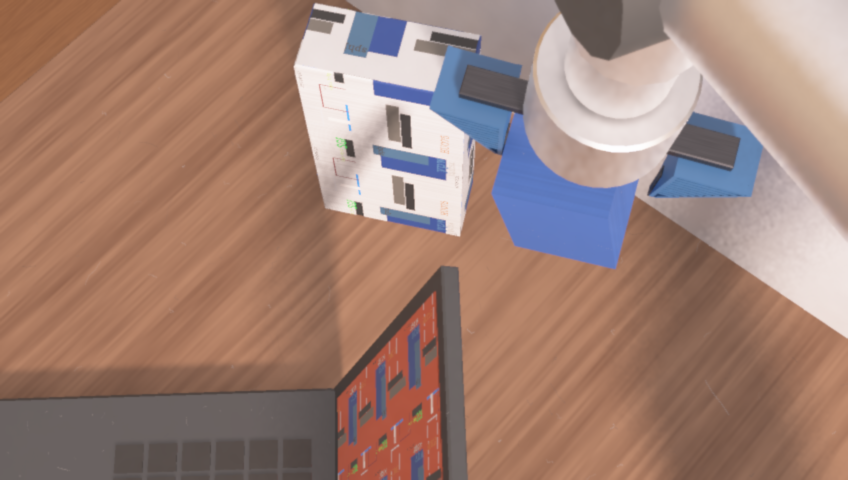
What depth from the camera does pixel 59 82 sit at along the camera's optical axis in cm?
76.9

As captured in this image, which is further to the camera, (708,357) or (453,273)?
(708,357)

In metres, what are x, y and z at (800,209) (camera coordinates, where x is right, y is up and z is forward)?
(0.200, 0.016, 0.619)

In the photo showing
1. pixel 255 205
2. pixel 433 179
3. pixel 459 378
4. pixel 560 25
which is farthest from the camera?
pixel 255 205

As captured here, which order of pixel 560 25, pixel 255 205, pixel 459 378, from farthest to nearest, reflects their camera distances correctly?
pixel 255 205 → pixel 459 378 → pixel 560 25

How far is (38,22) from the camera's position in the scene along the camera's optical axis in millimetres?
1646

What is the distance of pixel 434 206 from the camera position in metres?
0.689

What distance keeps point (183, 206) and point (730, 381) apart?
1.148 feet

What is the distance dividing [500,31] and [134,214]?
0.834 feet

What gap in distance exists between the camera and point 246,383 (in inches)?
27.09

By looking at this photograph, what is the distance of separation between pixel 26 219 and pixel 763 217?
0.445m

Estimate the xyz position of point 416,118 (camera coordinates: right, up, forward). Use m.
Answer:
(-0.004, 0.062, 0.594)

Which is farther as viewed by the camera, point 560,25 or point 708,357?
point 708,357

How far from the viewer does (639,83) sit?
38.5cm

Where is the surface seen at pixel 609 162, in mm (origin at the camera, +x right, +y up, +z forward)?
(71, 29, 444)

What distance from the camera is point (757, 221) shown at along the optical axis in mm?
658

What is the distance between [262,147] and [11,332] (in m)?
0.190

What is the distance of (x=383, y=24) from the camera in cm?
58.1

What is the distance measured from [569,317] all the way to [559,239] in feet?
0.400

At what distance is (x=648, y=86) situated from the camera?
398 millimetres

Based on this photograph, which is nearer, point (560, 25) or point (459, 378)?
point (560, 25)

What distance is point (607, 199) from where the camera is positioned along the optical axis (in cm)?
53.3

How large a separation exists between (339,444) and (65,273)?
0.208 metres
